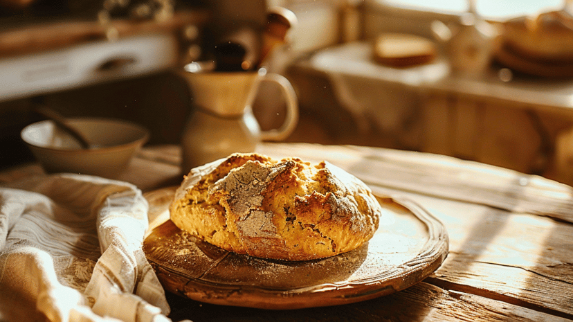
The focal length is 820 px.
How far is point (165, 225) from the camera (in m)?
0.939
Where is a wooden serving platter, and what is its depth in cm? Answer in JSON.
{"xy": [297, 281], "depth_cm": 83.5}
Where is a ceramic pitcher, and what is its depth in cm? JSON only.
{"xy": [230, 114], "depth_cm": 109.8}
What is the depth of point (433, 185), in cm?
112.0
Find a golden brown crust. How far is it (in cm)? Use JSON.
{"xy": [275, 208], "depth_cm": 87.5}
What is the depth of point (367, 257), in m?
0.876
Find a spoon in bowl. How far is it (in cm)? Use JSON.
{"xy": [64, 126], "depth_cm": 111.2}
